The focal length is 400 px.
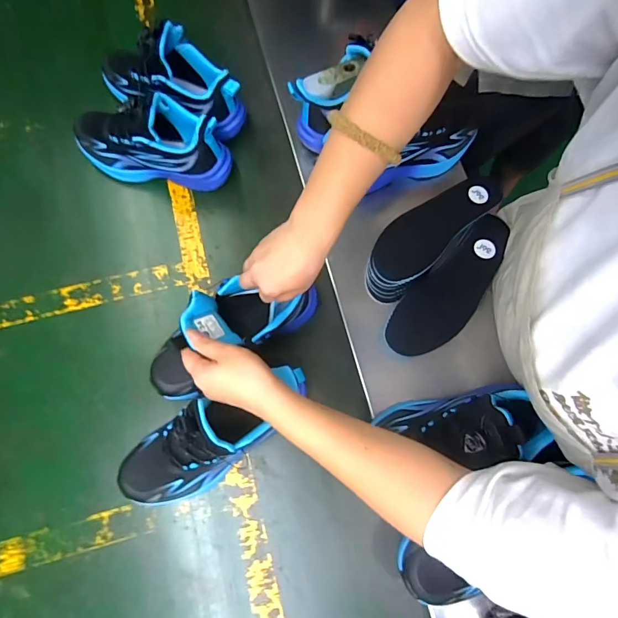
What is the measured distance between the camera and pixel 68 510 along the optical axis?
48.3 centimetres

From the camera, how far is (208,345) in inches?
15.42

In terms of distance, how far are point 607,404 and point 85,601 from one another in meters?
0.56

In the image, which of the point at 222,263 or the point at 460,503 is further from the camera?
the point at 222,263

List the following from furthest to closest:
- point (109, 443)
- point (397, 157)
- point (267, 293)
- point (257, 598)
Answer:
point (109, 443)
point (257, 598)
point (267, 293)
point (397, 157)

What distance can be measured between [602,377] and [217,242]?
0.49 metres

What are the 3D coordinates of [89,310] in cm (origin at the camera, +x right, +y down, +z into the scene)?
(-30.4, 0.2, 54.9)

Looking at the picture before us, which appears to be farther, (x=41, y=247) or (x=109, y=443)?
(x=41, y=247)

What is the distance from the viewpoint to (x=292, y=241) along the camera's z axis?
376 millimetres

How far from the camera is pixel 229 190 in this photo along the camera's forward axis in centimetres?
60.4

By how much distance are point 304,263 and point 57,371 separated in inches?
15.25

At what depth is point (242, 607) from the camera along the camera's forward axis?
45.6cm

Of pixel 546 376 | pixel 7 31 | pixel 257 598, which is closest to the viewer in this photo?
pixel 546 376

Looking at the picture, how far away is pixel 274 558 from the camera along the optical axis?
1.535ft

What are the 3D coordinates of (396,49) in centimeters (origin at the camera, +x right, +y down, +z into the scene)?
(6.2, -18.5, 28.4)

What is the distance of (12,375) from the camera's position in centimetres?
52.9

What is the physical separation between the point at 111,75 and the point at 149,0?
23.9cm

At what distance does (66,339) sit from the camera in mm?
539

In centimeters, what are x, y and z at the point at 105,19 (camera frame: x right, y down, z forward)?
(-37.5, -53.6, 73.3)

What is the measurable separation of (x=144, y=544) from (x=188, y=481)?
4.23 inches

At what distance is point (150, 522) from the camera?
477mm

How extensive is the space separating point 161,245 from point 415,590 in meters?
0.53

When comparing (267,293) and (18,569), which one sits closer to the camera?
(267,293)
